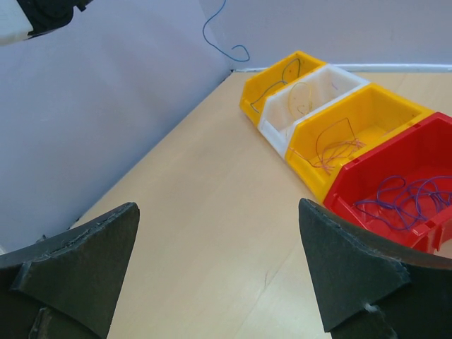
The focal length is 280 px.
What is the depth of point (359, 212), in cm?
38.3
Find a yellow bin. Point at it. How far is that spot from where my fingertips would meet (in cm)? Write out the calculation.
Where the fingertips would meet: at (217, 207), depth ≈ 14.9 cm
Yellow bin: at (371, 116), depth ≈ 46.5 cm
Ahead = object depth − fingertip depth = 46.5 − 14.9 = 31.6 cm
Right of the fingertips ≈ 24.6 cm
Down from the fingertips ≈ -11.2 cm
Straight-line distance = √(ahead² + right² + down²) = √(31.6² + 24.6² + (-11.2)²) = 41.6 cm
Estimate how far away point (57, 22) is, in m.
0.387
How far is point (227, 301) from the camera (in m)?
0.377
